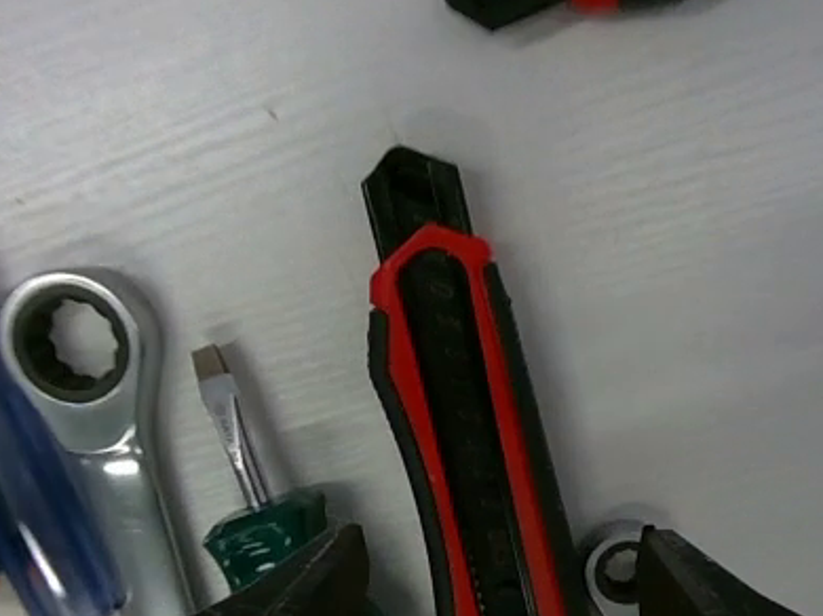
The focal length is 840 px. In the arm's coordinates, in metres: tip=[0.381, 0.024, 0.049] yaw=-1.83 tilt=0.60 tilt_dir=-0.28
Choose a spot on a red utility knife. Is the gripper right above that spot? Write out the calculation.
Red utility knife: at (482, 520)
Where the gripper would land: (498, 497)
Error right in the image ~ -0.003 m
Error up in the image ~ -0.005 m
Image right, in the arm's axes = (cos(yaw), sin(yaw)) = (cos(-1.83), sin(-1.83)) = (-0.256, -0.967)
Image up, in the arm's axes = (-sin(yaw), cos(yaw)) = (0.967, -0.256)
Move = error right * image right + error up * image up = -0.003 * (-0.256, -0.967) + (-0.005) * (0.967, -0.256) = (-0.004, 0.004) m
Target = tip + move = (0.381, 0.024) + (-0.004, 0.004) = (0.377, 0.028) m
Length of the move = sqrt((-0.004)**2 + 0.004**2) = 0.006 m
Lined up (within 0.02 m)? 0.006 < 0.02, so yes
